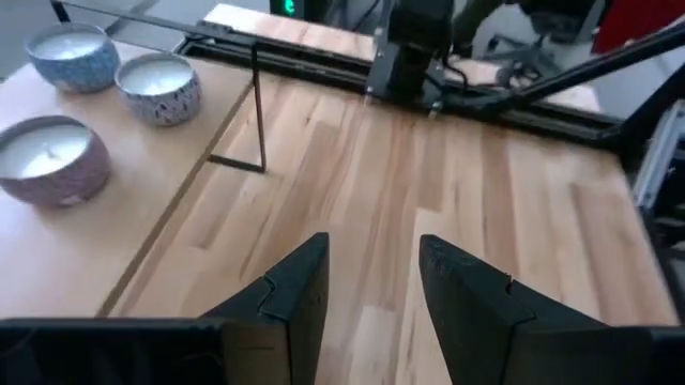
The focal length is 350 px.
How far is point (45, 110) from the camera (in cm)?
28.4
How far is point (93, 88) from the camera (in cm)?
29.6
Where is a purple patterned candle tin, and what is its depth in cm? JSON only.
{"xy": [54, 151], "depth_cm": 22.6}
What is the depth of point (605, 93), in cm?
63.8
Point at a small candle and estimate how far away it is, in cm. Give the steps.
Position in the image: (157, 76)
Edges: (120, 85), (192, 68)
Span in the image = √((192 − 120)² + (85 − 68)²) = 74 px
Actual span ≈ 5.5 cm
Depth = focal length × actual span ÷ span in the image = 350 × 5.5 ÷ 74 = 26.0 cm
